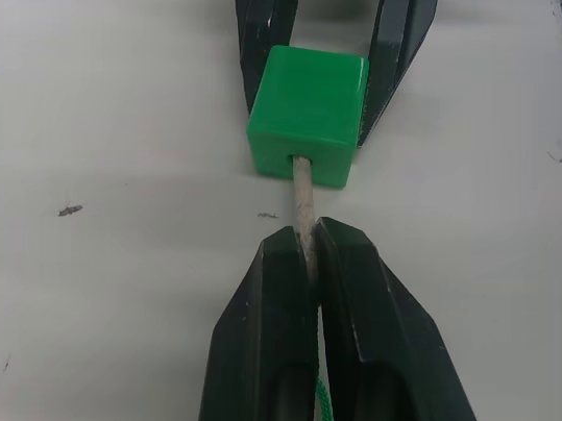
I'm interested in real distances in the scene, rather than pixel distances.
distance from the point at <99, 180> to the point at <417, 320> - 10.5cm
the point at <334, 172> / the point at <376, 25> distance - 4.4cm
the point at <338, 94> depth value - 10.9cm
measured depth of the point at <334, 172> - 11.7cm
distance from the point at <6, 387> to the point at <133, 299> - 3.8cm
how much farther the point at <99, 180> is than the point at <6, 387> - 2.4cm
depth reading for the point at <133, 299> - 11.2cm
